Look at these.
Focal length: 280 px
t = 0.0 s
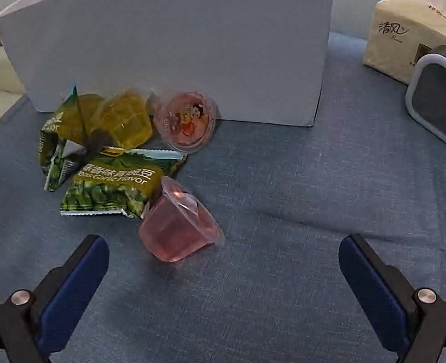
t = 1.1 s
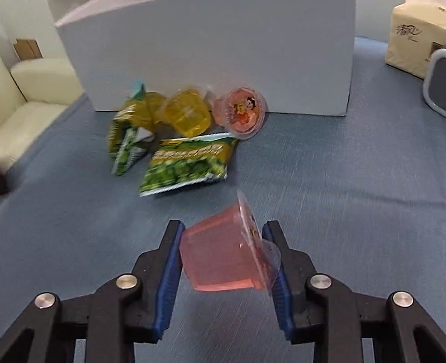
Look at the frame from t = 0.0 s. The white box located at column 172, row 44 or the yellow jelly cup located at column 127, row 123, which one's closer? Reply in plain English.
The closer one is the white box.

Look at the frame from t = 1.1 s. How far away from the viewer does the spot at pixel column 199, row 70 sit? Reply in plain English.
Depth: 9.2 inches.

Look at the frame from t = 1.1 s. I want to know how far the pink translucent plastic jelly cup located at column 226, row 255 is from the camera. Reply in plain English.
Close to 3.9 inches.

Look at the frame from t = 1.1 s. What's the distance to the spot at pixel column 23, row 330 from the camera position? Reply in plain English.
That's 2.0 inches.

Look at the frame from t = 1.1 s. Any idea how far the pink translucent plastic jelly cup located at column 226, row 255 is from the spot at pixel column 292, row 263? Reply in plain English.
That's roughly 1.0 inches.

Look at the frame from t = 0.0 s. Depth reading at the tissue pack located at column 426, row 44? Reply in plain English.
Around 7.4 inches.

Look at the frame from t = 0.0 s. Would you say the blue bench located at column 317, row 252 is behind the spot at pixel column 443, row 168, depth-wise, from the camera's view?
No

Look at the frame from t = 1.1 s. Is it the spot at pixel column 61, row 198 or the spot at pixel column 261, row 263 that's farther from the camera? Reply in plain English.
The spot at pixel column 61, row 198 is further.

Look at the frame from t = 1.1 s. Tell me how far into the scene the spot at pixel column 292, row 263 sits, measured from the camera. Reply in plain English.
It's about 3.4 inches away.

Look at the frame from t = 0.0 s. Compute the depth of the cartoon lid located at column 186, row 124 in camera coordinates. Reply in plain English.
Roughly 7.5 inches.

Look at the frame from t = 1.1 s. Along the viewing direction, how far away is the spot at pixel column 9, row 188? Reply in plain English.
It's about 4.4 inches away.

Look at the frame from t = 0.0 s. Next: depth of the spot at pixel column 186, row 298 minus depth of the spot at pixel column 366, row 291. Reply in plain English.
2.2 inches farther.

